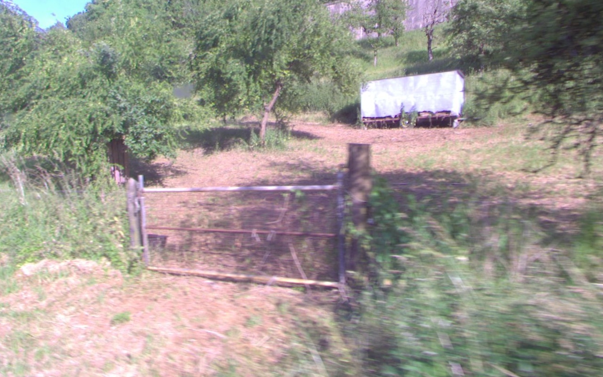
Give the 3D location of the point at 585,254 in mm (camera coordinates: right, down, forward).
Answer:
(2530, 569, 4146)

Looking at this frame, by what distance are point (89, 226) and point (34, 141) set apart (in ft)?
19.2

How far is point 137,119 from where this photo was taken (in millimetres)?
13304

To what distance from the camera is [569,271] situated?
4184mm

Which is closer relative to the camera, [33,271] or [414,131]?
[33,271]

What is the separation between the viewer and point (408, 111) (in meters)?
22.7

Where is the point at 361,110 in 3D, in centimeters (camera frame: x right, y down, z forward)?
(311, -387, 2373)

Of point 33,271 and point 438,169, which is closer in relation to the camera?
point 33,271

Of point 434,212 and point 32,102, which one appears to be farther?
point 32,102

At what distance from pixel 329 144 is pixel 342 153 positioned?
275 centimetres

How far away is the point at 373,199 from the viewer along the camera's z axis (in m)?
4.96

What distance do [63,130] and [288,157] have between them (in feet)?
28.6

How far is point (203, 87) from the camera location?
1837 centimetres

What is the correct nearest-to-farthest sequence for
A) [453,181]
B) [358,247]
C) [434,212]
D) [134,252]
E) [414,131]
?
[358,247] < [134,252] < [434,212] < [453,181] < [414,131]

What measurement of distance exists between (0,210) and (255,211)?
494 cm

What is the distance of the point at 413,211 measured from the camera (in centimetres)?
972

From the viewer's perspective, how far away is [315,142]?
2099 cm

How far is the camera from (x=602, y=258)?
13.4ft

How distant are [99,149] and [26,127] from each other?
11.1 feet

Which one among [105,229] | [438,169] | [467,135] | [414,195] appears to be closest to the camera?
[105,229]

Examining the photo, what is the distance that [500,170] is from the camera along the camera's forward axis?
12.4 meters

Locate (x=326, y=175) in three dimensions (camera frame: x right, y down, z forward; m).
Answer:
(0.80, -0.40, 14.51)

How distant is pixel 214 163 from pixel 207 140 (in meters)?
4.60
